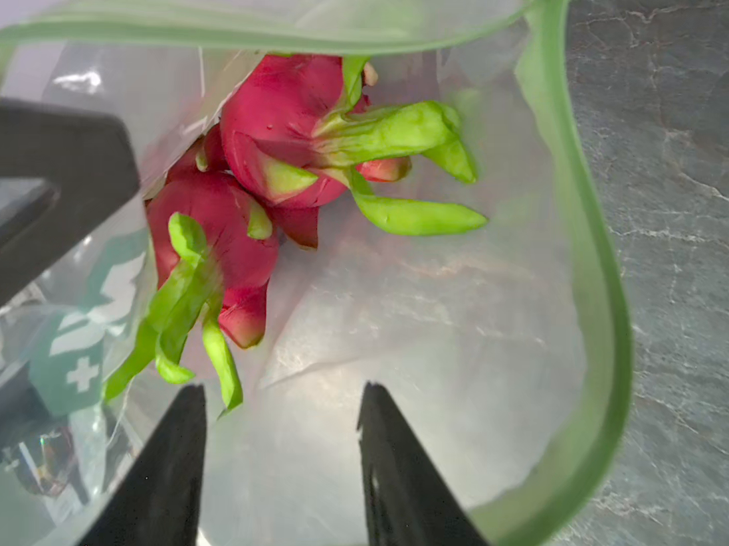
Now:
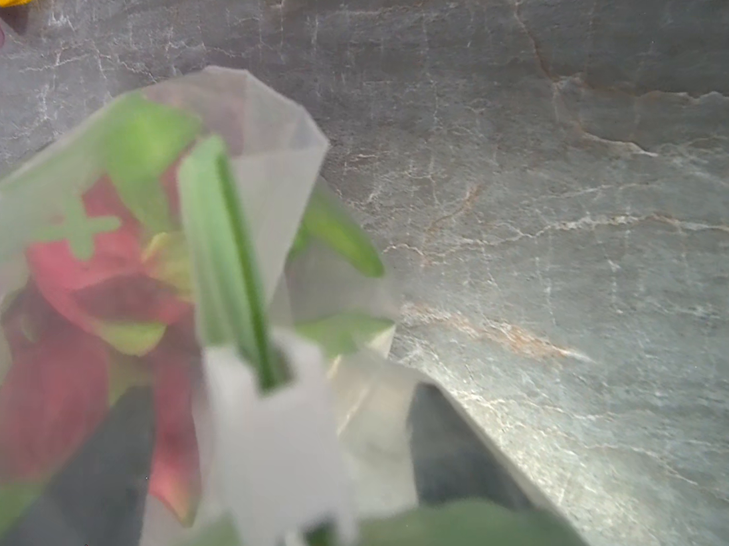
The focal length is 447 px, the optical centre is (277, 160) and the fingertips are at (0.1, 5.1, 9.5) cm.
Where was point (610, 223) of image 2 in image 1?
[682, 238]
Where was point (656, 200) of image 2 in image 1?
[721, 231]
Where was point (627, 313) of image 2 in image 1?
[678, 303]
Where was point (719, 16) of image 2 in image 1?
out of view
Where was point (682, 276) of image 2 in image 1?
[726, 287]
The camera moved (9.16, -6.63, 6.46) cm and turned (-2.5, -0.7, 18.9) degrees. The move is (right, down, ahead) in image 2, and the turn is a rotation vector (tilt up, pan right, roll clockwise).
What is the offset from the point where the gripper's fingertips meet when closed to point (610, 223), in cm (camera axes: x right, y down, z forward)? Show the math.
In image 1: (682, 238)
Lens distortion: small
Without the rotation = (682, 238) rotated by (2.5, 0.7, -18.9) degrees = (692, 82)
Shift in y = 82 - 223 = -141 px
Pixels from centre = 82 - 160 = -78 px
Depth = (focal length × move down - pixels from centre × move ahead) / shift = (447 × (-6.63) - (-78) × 6.46) / (-141) = (-2963.61 - (-503.88)) / (-141) = -2459.73 / (-141) = 17.4 cm
Right of the camera ≈ 13.0 cm
Down from the camera ≈ 2.3 cm
From the fingertips = (right, down, depth) - fingertips = (13.0, 2.3, 17.4) - (0.1, 5.1, 9.5) = (12.9, -2.8, 7.9) cm
Between the fingers? no
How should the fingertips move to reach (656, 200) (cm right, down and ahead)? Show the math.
In image 1: (721, 231)
Lens distortion: small
Without the rotation = (721, 231) rotated by (2.5, 0.7, -18.9) degrees = (728, 62)
Shift in y = 62 - 200 = -138 px
Pixels from centre = 62 - 160 = -98 px
Depth = (focal length × move down - pixels from centre × move ahead) / shift = (447 × (-6.63) - (-98) × 6.46) / (-138) = (-2963.61 - (-633.08)) / (-138) = -2330.53 / (-138) = 16.9 cm
Right of the camera = (x - centre x) × depth / focal length = (656 - 277) × 16.9 / 447 = 14.3 cm
Down from the camera = (y - centre y) × depth / focal length = (200 - 160) × 16.9 / 447 = 1.5 cm
From the fingertips = (right, down, depth) - fingertips = (14.3, 1.5, 16.9) - (0.1, 5.1, 9.5) = (14.2, -3.6, 7.4) cm
Between the fingers? no
